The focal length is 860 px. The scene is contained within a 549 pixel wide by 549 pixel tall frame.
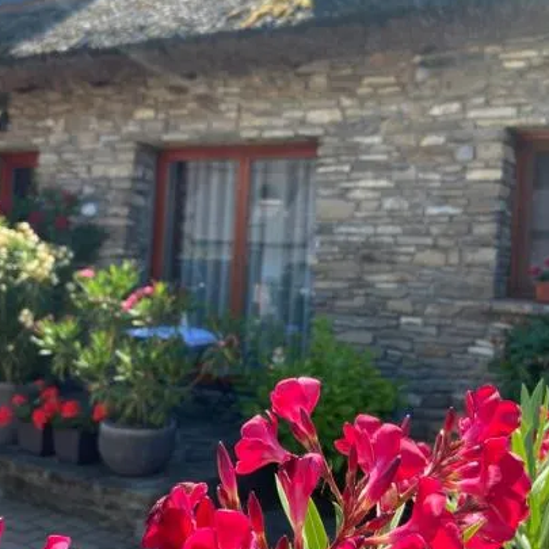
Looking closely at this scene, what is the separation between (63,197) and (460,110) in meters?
3.42

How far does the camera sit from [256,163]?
22.4ft

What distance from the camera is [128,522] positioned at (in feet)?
15.3

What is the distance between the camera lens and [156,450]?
4.85m

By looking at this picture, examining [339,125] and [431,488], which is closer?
[431,488]

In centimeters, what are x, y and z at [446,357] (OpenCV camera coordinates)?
(112, 54, 558)

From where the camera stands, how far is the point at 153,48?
19.9ft

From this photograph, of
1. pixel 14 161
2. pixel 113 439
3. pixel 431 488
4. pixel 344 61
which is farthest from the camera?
pixel 14 161

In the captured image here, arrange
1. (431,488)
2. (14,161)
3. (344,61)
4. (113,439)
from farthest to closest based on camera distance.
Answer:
(14,161)
(344,61)
(113,439)
(431,488)

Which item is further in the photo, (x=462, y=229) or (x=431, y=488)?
(x=462, y=229)

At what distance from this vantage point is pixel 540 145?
563 cm

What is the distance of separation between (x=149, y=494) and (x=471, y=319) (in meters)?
2.30

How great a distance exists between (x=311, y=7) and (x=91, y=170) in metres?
2.57

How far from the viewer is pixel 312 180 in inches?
257

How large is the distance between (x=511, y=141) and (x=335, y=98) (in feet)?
4.22

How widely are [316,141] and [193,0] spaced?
1418 millimetres

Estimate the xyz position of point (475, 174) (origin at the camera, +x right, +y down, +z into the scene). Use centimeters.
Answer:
(130, -65, 552)

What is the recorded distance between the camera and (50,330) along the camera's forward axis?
16.7 feet

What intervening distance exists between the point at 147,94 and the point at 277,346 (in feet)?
8.05

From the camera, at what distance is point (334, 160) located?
607 centimetres

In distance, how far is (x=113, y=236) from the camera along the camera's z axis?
704 cm

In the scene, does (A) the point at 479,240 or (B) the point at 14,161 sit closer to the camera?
(A) the point at 479,240

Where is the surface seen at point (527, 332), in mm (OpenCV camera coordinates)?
(1415, 325, 4795)
